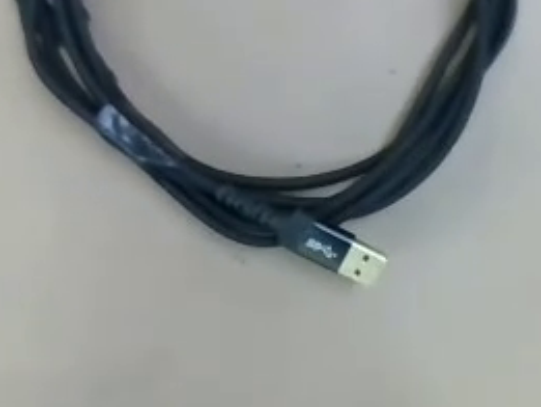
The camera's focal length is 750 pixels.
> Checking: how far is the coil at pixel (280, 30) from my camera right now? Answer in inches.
10.1
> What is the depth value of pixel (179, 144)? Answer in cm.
26.0
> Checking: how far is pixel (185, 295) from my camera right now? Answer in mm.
263
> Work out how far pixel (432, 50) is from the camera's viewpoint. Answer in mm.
254
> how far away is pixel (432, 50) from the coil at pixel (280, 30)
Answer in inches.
2.1
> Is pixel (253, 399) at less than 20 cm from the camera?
Nope.
